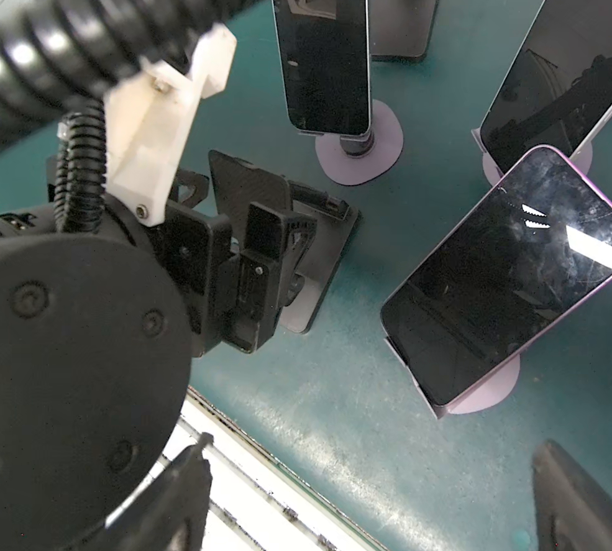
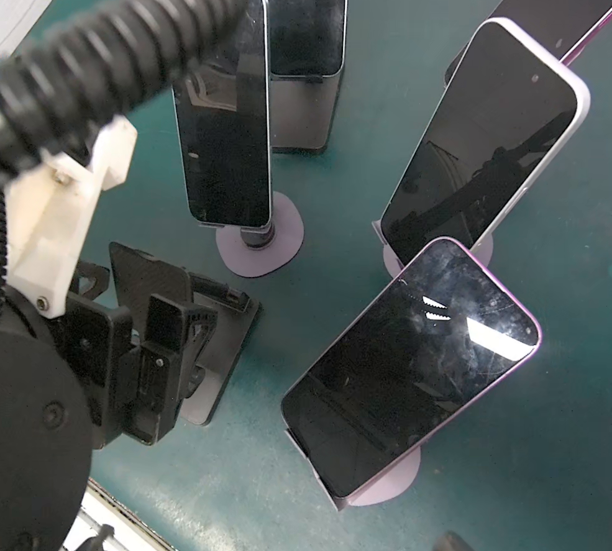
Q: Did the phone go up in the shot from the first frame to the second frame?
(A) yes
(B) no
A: (B)
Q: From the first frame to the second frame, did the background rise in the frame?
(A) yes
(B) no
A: (B)
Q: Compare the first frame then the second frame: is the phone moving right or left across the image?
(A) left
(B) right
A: (A)
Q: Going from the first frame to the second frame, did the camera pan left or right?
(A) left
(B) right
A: (B)
